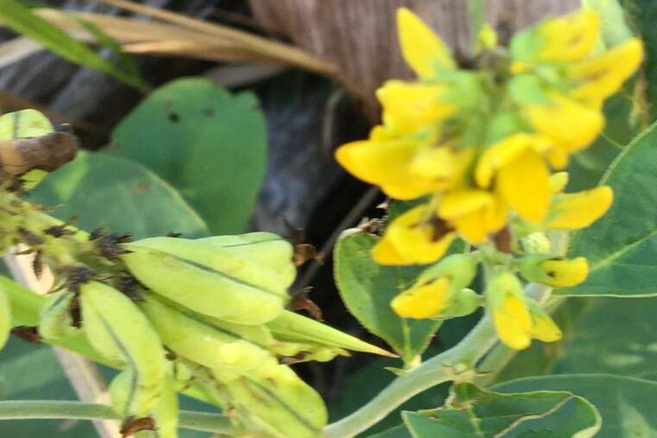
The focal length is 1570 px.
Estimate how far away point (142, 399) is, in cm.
21.4
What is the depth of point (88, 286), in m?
0.206
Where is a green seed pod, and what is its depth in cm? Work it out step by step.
Location: (217, 275)
Opposite edges: (124, 262), (289, 283)
Apparent size = √((289 - 124)² + (283 - 262)²) = 166 px
Actual size ≈ 2.2 cm
Distance = focal length · actual size / apparent size = 1570 · 2.2 / 166 = 20.8 cm
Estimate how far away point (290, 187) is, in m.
0.456
